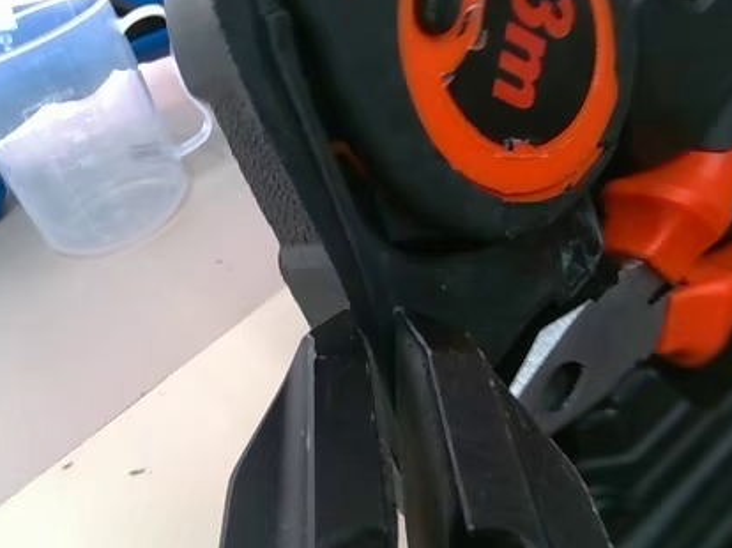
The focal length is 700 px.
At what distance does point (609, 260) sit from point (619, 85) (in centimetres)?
3.2

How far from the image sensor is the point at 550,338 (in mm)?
117

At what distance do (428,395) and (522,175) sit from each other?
4.4cm

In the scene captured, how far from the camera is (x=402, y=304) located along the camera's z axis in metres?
0.10

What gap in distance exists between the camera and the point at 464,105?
9.9cm

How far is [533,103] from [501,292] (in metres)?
0.03

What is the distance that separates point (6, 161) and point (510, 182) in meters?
0.31

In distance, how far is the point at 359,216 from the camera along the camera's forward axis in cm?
9.4

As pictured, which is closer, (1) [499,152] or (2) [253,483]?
(2) [253,483]

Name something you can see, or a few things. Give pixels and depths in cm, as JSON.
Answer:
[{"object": "tape measure", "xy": [513, 39], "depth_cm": 10.1}]

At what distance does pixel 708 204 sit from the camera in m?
0.13

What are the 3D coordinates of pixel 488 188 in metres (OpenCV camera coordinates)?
(0.017, -0.012, 0.102)

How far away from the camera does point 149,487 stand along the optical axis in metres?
0.22

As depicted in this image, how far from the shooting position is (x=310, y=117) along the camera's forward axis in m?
0.09

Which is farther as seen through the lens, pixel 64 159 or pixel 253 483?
pixel 64 159

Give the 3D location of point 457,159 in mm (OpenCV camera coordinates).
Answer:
(12, -16, 98)

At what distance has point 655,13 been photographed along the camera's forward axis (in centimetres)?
12.2

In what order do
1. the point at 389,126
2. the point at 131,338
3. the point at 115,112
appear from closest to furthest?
the point at 389,126 < the point at 131,338 < the point at 115,112
